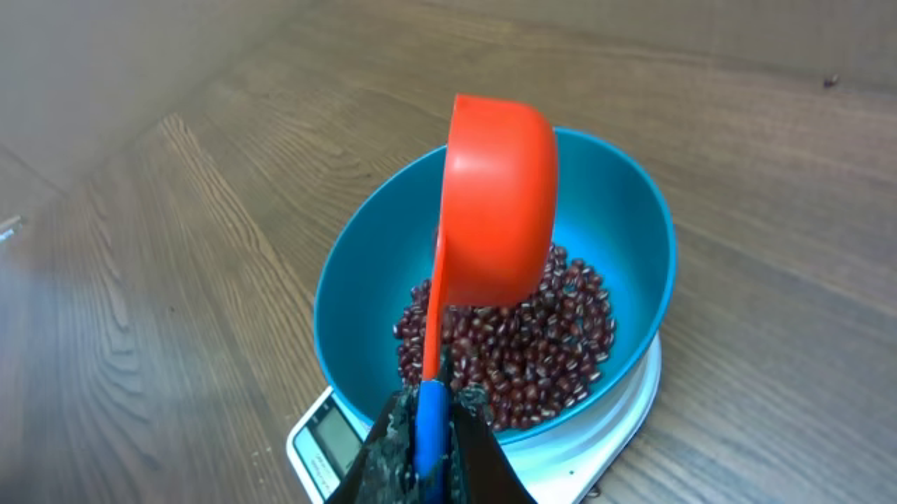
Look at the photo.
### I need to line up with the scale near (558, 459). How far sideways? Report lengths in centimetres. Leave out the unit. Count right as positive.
+5.3

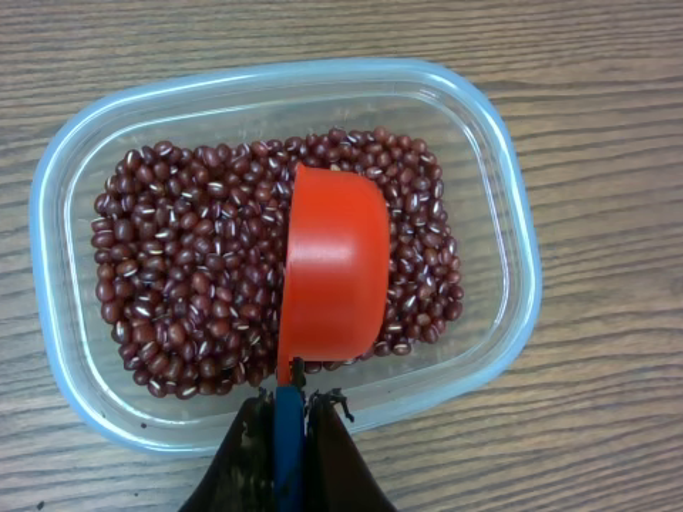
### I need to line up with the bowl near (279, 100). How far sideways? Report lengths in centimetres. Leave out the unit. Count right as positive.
-0.8

